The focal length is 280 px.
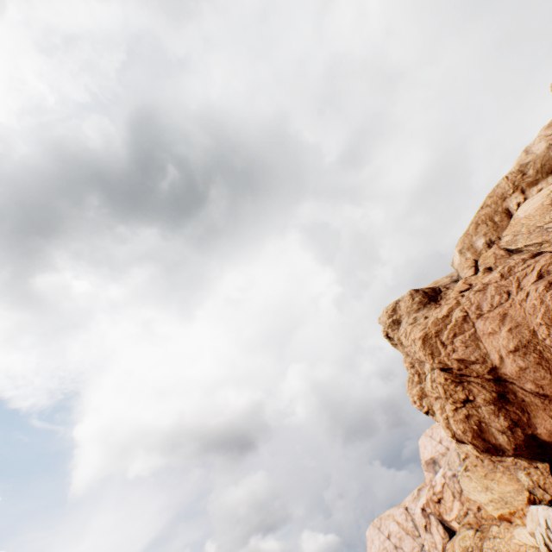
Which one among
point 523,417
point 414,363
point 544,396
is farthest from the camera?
point 414,363

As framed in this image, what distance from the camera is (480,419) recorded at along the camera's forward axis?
73.8 ft

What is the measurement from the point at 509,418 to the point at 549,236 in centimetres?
1447

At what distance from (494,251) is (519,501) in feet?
192

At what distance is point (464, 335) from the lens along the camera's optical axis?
2328 cm

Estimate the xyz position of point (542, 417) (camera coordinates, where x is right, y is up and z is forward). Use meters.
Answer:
(18.92, -10.09, 19.62)

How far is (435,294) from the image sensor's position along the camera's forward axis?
36.6 metres

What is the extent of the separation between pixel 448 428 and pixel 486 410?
15.0 feet

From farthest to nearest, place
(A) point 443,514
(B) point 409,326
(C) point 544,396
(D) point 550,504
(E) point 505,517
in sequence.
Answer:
(A) point 443,514
(E) point 505,517
(D) point 550,504
(B) point 409,326
(C) point 544,396

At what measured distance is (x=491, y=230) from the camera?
102ft

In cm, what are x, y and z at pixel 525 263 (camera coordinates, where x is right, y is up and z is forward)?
(1898, 95, 2098)

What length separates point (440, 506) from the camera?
79562 mm

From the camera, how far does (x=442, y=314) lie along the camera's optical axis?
25.4m

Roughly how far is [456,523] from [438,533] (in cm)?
897

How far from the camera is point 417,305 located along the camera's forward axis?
3700 cm

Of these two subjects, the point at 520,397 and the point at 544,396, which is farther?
the point at 520,397

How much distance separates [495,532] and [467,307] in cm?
6973

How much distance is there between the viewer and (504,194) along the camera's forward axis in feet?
100

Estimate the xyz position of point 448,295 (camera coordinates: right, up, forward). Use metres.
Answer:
(22.22, -2.49, 35.47)

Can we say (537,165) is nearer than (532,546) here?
Yes

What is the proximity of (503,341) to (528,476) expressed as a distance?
5518 centimetres

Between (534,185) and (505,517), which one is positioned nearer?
(534,185)

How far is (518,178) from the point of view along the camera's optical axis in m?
29.9
